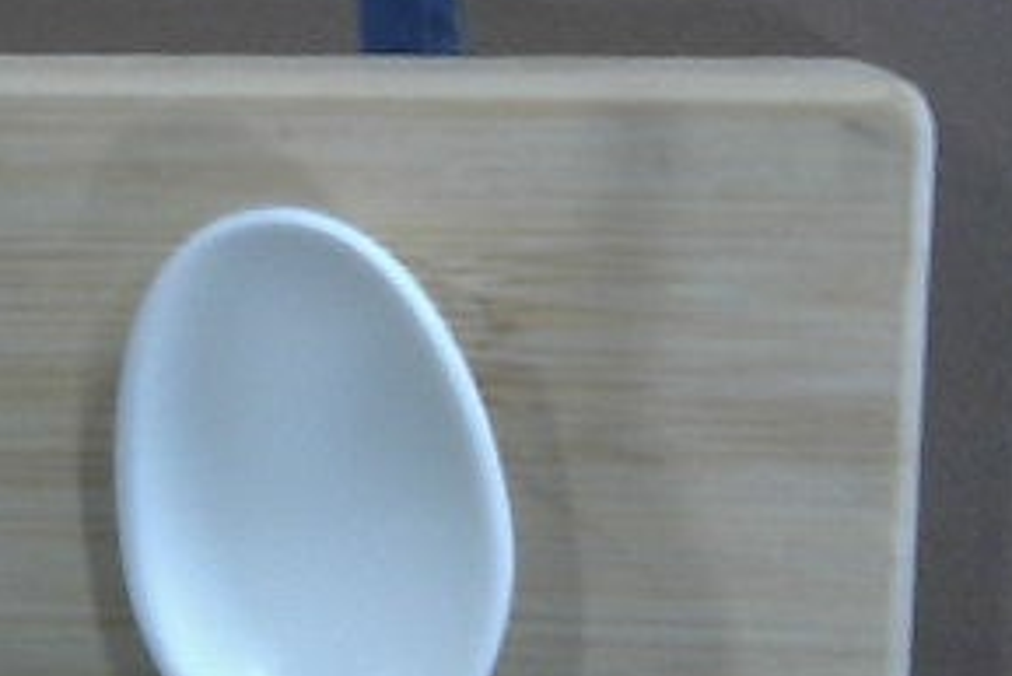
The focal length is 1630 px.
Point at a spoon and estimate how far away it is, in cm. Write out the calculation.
Pixel: (316, 537)
Endpoints: (127, 581), (509, 581)
Apparent size = 509 − 127 = 382 px
True size ≈ 3.3 cm
Depth = focal length × true size ÷ apparent size = 1630 × 3.3 ÷ 382 = 14.1 cm
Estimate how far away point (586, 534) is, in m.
0.15
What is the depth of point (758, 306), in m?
0.14
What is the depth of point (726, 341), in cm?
14.5
